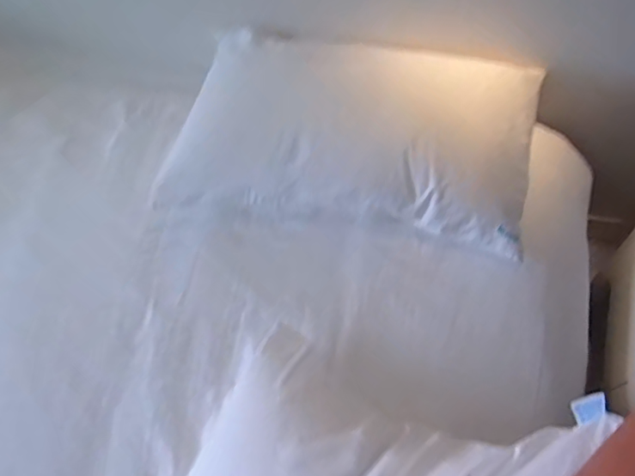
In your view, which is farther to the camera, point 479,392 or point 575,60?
point 575,60

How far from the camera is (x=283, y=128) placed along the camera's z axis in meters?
0.98

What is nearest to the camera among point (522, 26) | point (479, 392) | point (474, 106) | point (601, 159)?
point (479, 392)

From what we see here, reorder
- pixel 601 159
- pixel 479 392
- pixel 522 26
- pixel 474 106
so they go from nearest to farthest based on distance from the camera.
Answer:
pixel 479 392 → pixel 474 106 → pixel 522 26 → pixel 601 159

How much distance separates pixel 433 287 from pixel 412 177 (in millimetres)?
210

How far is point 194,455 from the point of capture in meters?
0.89

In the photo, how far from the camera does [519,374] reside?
0.87m

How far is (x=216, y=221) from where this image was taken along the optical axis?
1057mm

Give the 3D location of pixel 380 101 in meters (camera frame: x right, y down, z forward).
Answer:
(0.133, -0.286, 1.054)

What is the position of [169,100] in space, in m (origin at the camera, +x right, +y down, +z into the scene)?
(-0.384, -0.358, 1.349)

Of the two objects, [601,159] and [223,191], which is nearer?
[223,191]

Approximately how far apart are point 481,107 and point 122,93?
87.4 centimetres

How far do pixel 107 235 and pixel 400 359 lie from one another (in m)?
0.71

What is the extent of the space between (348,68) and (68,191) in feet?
2.33

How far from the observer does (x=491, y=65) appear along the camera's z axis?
39.46 inches

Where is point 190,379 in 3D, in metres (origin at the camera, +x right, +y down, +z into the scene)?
(-0.233, 0.261, 0.950)

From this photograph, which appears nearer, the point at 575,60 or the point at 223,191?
the point at 223,191

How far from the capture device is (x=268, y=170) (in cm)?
101.6

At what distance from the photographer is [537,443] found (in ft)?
1.62

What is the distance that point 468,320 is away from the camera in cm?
90.9

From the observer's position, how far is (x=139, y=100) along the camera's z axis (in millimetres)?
1311

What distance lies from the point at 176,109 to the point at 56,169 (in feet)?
1.07

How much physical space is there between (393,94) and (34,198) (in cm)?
85.2
